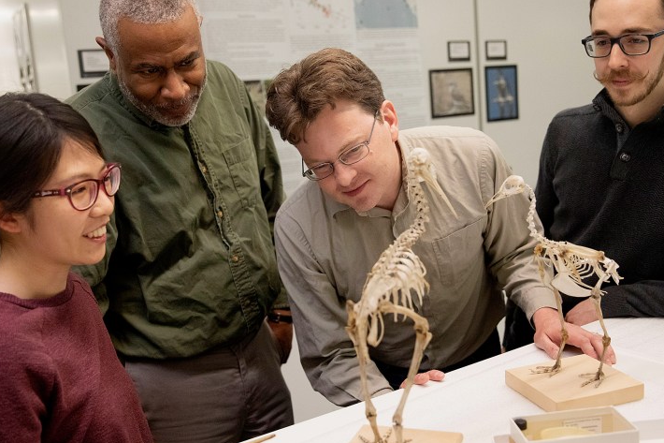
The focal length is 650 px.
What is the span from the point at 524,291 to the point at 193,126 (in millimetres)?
1336

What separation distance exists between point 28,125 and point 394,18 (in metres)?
3.39

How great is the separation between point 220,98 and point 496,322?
139 centimetres

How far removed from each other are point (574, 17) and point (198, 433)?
15.3 ft

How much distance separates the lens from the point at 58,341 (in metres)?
1.54

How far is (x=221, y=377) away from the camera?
97.0 inches

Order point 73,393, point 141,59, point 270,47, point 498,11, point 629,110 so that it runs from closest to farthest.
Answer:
point 73,393 → point 141,59 → point 629,110 → point 270,47 → point 498,11

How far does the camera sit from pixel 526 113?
5.27 metres

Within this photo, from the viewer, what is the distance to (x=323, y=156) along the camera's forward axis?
192cm

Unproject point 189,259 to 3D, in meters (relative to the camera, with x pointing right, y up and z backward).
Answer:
(-0.52, -0.14, -2.35)

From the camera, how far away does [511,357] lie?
2.03m

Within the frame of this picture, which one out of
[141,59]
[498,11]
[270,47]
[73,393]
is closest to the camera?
[73,393]

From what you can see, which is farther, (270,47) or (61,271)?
(270,47)

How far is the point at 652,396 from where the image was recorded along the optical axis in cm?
169

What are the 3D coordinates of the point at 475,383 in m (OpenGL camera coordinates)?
(0.42, -0.47, -1.87)

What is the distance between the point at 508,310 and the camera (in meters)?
2.58

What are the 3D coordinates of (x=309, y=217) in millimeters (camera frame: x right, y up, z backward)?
(-77, 12, -2173)

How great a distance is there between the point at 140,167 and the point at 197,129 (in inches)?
11.0

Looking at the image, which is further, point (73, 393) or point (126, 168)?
point (126, 168)

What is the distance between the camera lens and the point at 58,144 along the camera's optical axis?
1519mm

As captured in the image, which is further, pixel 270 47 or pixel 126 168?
pixel 270 47

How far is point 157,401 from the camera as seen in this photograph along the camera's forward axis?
239 centimetres

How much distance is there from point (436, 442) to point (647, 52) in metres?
1.63
